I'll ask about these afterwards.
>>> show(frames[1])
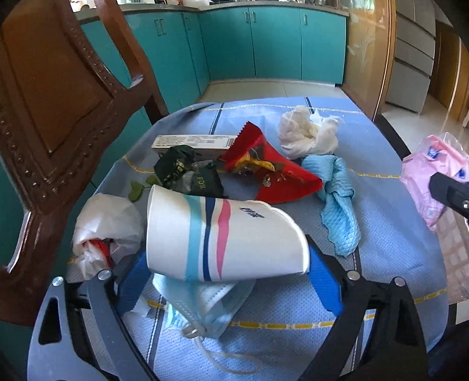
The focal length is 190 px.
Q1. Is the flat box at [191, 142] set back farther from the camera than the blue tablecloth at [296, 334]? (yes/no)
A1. Yes.

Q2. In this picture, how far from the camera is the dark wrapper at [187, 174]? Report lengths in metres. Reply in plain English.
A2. 0.148 m.

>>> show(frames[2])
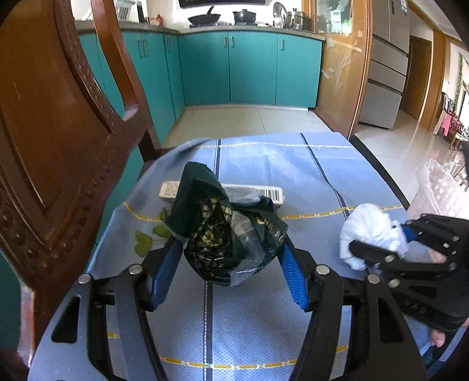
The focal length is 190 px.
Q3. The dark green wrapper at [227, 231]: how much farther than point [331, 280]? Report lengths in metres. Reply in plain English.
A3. Roughly 0.032 m farther from the camera.

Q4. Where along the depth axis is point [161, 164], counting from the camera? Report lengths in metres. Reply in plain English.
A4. Looks like 0.252 m.

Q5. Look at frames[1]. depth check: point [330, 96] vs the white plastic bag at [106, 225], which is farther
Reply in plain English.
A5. Point [330, 96] is the farther one.

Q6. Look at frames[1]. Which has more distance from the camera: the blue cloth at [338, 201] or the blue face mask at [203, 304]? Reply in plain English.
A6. The blue cloth is the more distant one.

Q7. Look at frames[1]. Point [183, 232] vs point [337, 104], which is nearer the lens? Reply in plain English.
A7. Point [183, 232], by the look of it.

